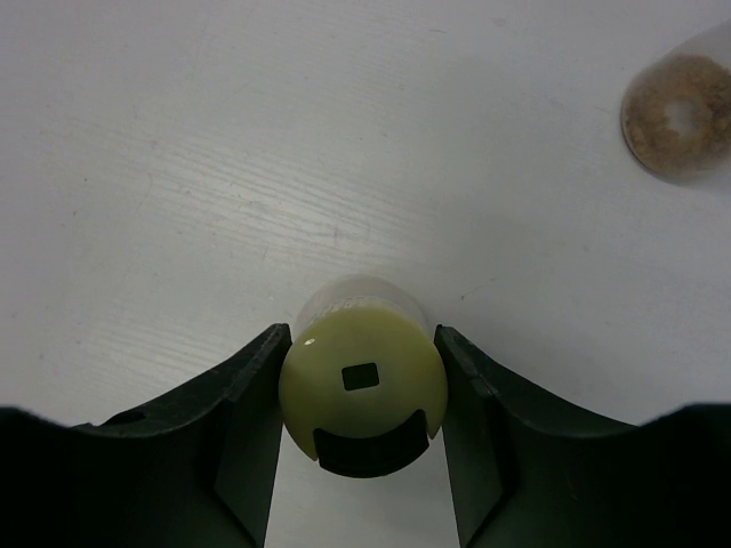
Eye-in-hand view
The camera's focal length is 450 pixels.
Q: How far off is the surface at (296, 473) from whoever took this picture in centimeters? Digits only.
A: 22.6
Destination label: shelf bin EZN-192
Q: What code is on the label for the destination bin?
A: EZN-192
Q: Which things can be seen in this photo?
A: A black gripper, a container with a pale yellow-green top, and part of a clear container with brown contents on a white surface.
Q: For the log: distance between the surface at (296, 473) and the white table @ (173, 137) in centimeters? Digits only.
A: 18.1
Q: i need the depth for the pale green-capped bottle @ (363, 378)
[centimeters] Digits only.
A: 11.6
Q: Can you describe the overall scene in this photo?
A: A black two-fingered gripper is positioned around an item with a pale yellow-green top above a white surface. Another container, with something brown in it, is partly visible at the upper right. The rest of the surface is mostly empty.
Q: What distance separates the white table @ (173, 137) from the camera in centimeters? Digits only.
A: 22.7
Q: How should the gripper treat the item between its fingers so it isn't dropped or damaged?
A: Hold it with a steady, gentle grip from both sides and keep it upright.
